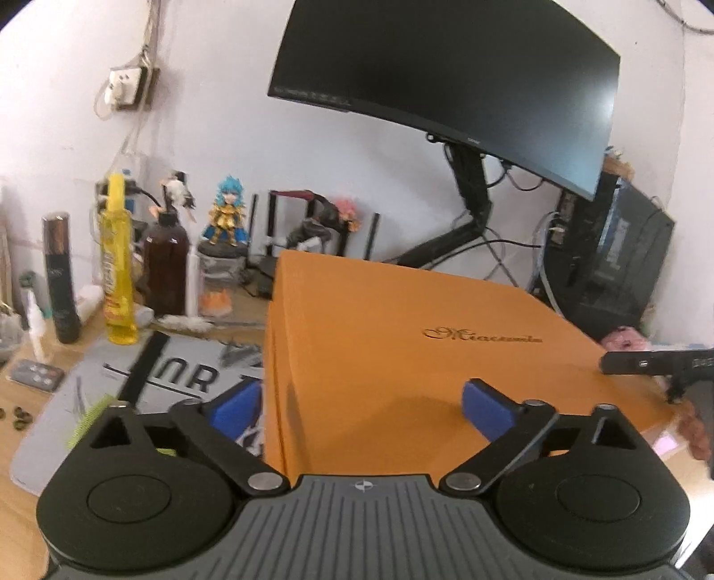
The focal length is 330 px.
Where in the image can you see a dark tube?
[60, 276]

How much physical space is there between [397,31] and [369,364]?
1.480 ft

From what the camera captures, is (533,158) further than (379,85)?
Yes

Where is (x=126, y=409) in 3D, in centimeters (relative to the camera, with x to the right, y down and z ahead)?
(-7.3, 3.1, 7.8)

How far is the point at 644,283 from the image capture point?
743mm

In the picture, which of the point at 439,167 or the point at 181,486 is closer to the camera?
the point at 181,486

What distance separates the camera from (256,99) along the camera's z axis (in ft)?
1.867

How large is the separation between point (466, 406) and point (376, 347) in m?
0.061

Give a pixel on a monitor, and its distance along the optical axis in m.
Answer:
(446, 80), 0.393 m

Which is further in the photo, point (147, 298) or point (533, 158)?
point (533, 158)

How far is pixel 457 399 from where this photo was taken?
0.480ft

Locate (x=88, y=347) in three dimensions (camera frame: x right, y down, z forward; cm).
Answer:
(-36.5, 5.5, 32.1)

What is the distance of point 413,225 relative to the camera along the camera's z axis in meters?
0.752

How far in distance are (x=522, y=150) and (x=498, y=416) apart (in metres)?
0.513

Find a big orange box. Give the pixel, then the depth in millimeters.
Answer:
(402, 321), 204 millimeters

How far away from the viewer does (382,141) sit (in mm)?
656

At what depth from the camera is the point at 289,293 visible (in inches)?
8.45

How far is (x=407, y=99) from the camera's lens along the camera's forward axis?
15.73 inches

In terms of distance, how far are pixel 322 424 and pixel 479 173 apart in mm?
649

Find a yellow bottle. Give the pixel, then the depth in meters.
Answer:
(116, 263), 0.309 meters

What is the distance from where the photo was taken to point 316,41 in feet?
1.103

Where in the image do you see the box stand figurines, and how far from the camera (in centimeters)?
(226, 218), 43.7 centimeters

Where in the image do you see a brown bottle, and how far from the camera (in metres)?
(164, 263), 0.405 metres
